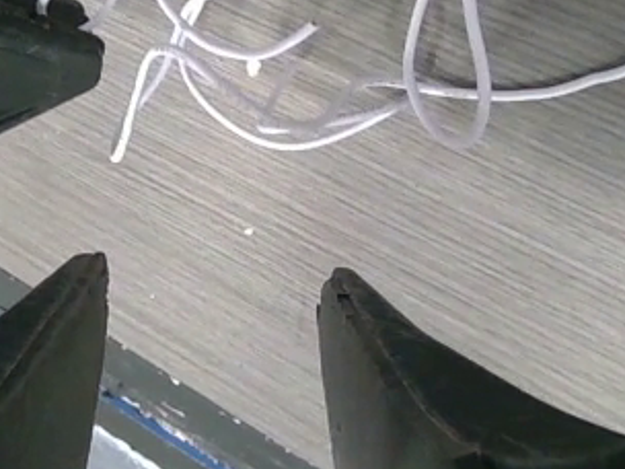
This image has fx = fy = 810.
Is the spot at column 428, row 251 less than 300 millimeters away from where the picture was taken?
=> Yes.
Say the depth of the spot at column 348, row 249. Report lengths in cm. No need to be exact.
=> 21 centimeters.
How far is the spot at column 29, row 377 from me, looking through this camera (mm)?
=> 89 millimeters.
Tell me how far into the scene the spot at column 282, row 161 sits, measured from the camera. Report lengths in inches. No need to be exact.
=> 8 inches.
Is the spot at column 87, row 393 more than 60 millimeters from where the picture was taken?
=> Yes.
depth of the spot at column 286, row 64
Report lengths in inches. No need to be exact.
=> 7 inches.
